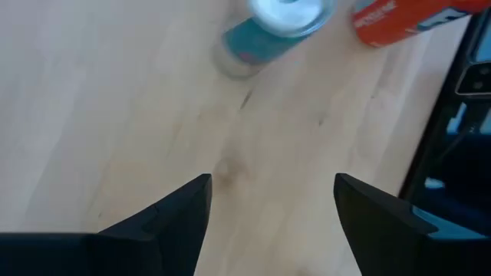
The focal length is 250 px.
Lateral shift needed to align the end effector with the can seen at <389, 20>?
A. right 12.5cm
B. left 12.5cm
A.
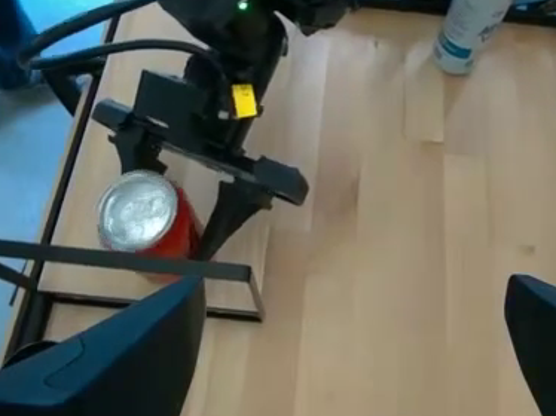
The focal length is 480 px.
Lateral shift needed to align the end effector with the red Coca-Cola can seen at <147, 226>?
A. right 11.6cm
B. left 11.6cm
B.
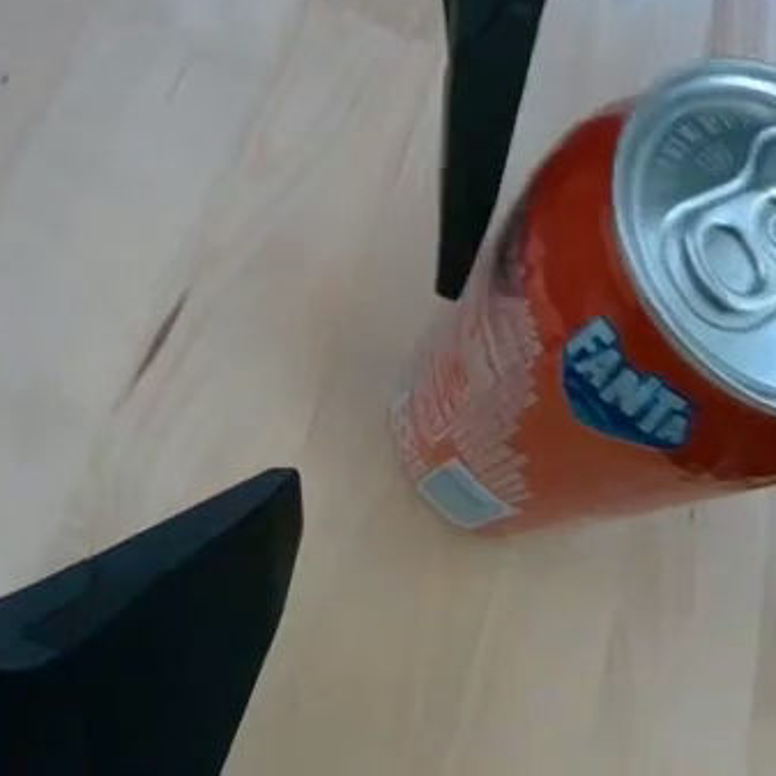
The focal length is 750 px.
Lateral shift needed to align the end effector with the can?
right 1.5cm
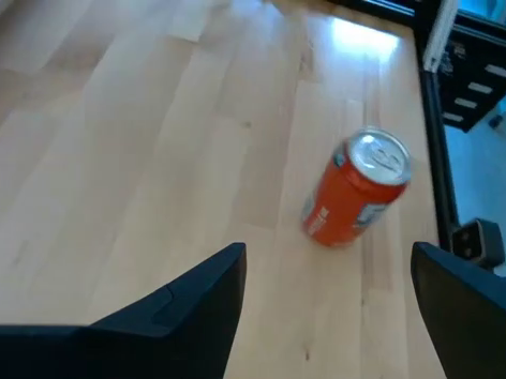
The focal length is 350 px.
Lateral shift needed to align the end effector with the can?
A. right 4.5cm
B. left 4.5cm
A.
